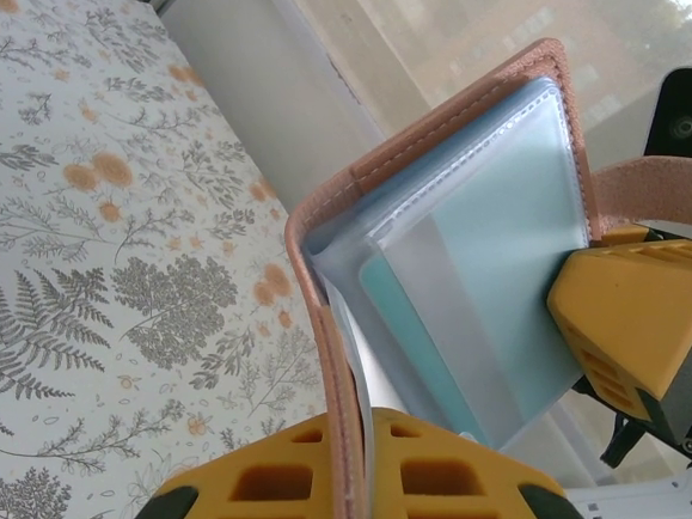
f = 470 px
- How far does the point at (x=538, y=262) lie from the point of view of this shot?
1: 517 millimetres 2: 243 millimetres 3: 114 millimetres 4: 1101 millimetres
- 3: 114 millimetres
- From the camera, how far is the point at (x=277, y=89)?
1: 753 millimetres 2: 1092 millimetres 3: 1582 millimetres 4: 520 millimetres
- 1: 753 millimetres
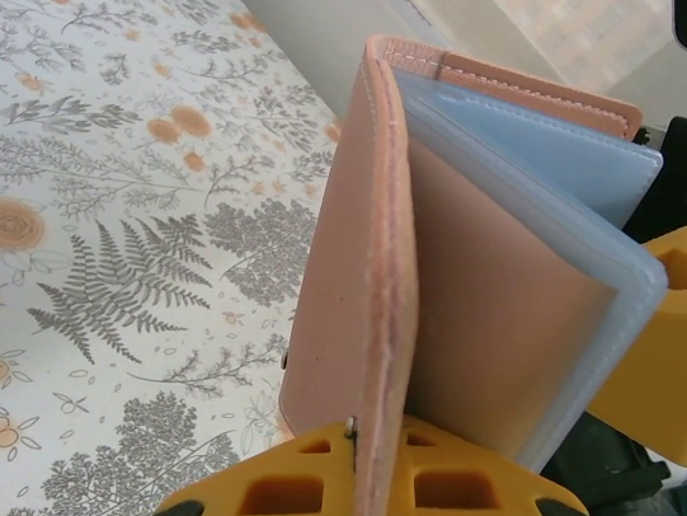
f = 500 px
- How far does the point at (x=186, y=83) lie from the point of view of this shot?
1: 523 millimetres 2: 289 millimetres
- 1: 523 millimetres
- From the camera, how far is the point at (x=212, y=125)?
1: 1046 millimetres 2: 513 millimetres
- 2: 513 millimetres
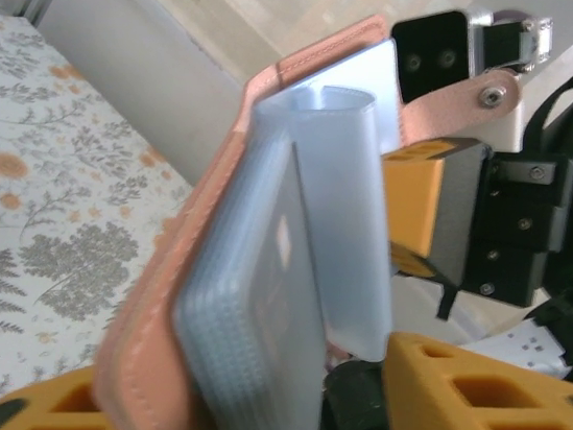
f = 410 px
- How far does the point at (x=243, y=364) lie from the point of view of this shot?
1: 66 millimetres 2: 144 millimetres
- 1: 66 millimetres
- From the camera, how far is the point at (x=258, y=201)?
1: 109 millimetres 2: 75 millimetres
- 2: 75 millimetres
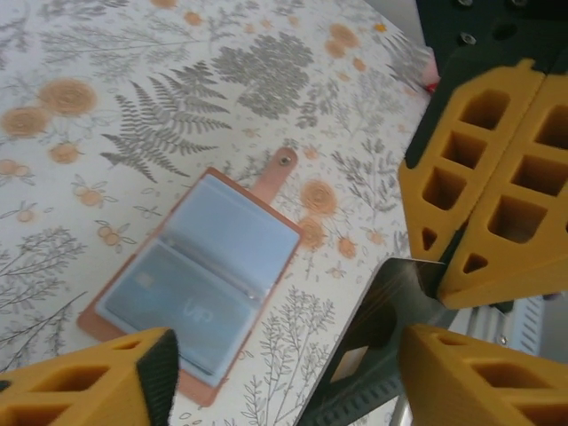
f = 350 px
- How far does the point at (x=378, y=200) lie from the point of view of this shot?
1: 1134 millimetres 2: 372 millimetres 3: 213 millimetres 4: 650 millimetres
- 2: 372 millimetres
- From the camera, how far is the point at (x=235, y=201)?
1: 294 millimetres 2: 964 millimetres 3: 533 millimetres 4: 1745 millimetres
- 1: 294 millimetres
